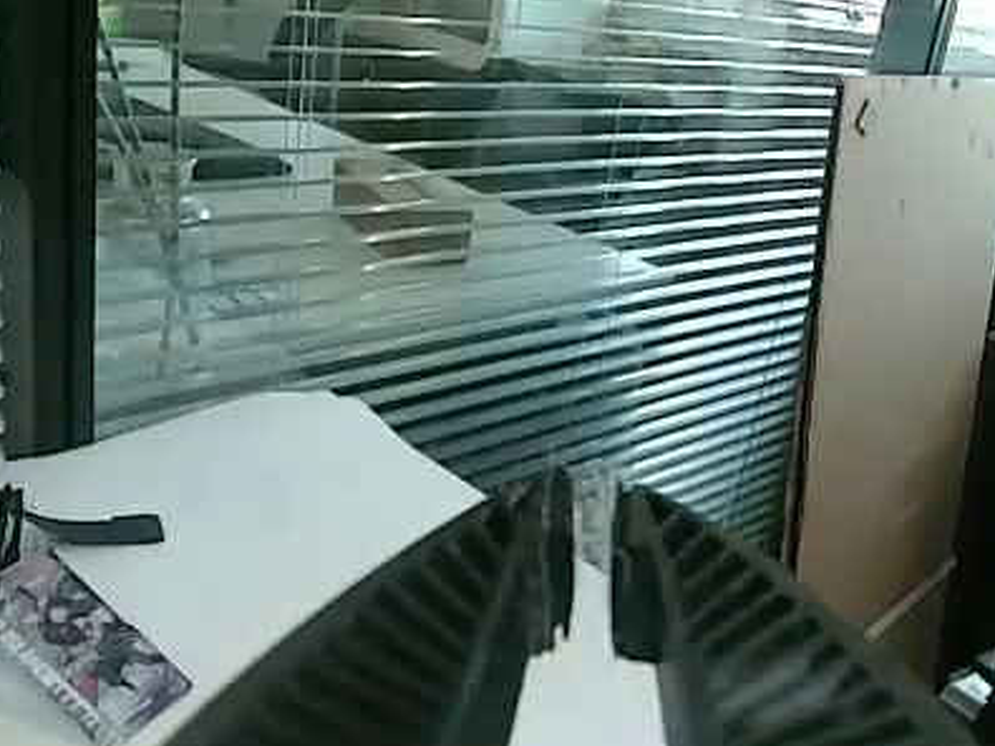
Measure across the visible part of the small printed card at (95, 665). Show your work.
True span ≈ 9.5 cm
Edge pixels: (1, 572), (152, 720)
Span in pixels = √((152 - 1)² + (720 - 572)²) = 211 px
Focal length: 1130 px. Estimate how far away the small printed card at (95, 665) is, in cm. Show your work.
Distance from the camera = focal length · true span / span in pixels = 1130 · 9.5 / 211 = 50.9 cm
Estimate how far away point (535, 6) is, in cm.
84.1
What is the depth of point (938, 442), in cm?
133.2
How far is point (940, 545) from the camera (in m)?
1.40
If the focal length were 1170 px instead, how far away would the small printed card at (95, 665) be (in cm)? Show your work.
Distance from the camera = focal length · true span / span in pixels = 1170 · 9.5 / 211 = 52.7 cm
